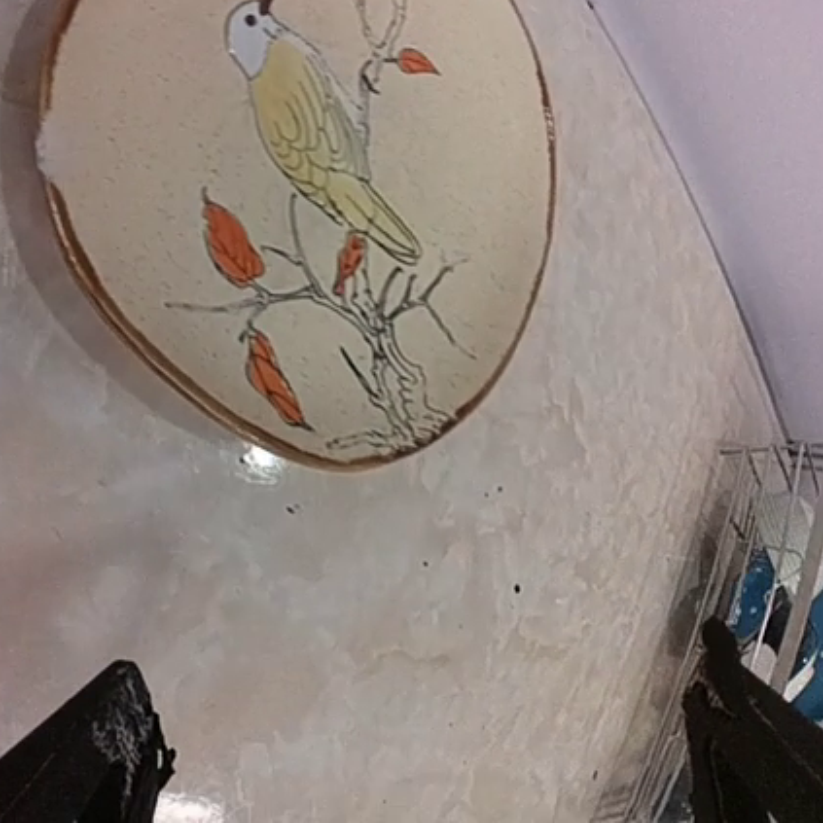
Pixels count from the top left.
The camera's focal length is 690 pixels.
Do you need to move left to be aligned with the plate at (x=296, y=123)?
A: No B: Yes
B
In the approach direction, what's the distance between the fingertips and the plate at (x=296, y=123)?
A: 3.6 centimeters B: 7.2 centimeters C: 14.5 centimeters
C
